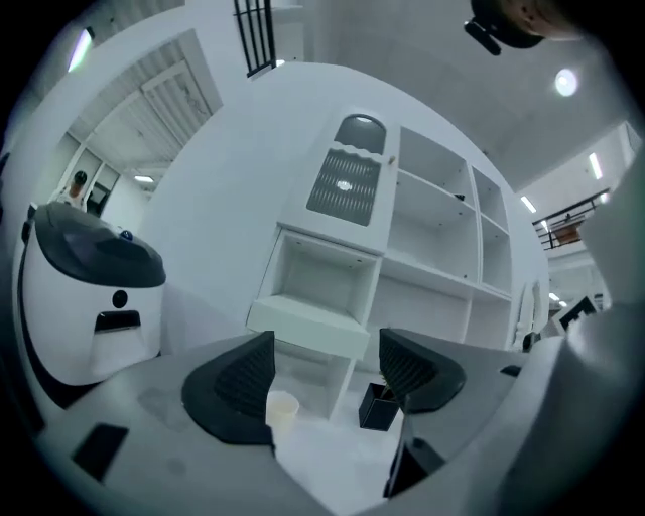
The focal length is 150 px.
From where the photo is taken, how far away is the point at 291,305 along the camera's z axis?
354 millimetres

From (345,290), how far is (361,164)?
45.3 centimetres

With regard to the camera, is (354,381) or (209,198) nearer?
(354,381)

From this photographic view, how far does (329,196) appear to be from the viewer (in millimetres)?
404

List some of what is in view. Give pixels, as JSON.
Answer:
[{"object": "paper cup", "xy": [280, 408]}, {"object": "dark square vase", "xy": [380, 408]}]

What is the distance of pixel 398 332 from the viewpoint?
7.6 cm

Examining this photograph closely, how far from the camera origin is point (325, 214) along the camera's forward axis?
390 millimetres

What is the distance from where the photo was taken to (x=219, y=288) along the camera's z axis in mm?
563

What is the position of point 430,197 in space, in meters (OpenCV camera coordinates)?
(0.410, -0.235, 0.499)

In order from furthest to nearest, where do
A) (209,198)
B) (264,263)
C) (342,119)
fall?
(209,198) → (342,119) → (264,263)

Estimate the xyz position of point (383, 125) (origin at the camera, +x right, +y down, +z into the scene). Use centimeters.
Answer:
(23.7, -53.8, 48.1)

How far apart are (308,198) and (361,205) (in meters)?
0.145

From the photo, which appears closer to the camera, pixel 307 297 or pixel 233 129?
pixel 307 297

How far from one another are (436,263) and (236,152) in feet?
4.026

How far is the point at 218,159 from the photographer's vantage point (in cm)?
69.1

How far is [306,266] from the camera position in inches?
23.40

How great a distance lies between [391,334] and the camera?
0.077 m

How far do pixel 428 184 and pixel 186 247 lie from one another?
1.067 meters
